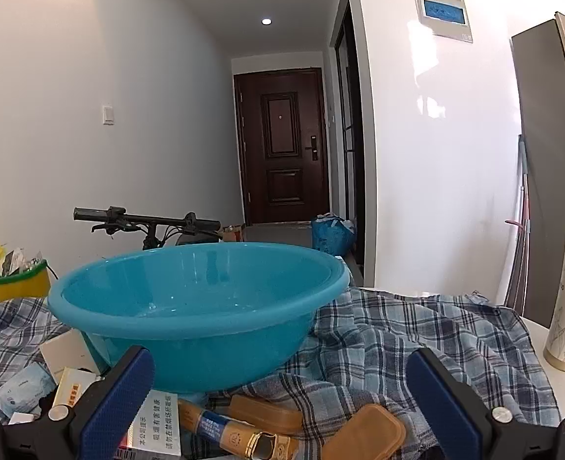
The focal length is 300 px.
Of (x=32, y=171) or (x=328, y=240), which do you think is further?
(x=328, y=240)

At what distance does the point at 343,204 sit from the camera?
329.3 cm

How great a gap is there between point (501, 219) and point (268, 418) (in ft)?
5.874

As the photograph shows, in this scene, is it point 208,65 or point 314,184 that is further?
point 314,184

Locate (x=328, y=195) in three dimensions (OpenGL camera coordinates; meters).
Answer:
(0.636, 0.488, -4.181)

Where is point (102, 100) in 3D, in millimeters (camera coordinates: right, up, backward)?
(-840, 637, -1158)

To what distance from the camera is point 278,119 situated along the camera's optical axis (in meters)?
3.995

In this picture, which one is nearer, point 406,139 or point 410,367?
point 410,367

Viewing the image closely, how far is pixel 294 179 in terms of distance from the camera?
4.174 metres

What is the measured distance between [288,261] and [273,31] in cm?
346.2

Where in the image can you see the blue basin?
(200, 307)

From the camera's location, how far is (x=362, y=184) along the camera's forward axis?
2488mm

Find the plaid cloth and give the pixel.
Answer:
[402,327]

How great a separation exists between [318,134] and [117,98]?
3083 mm

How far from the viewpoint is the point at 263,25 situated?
278.9cm

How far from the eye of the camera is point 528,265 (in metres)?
1.247

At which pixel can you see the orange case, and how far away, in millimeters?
[363,443], 165 millimeters

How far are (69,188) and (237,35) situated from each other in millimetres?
2936

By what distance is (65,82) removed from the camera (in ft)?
2.900

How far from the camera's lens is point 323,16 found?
252.5 centimetres
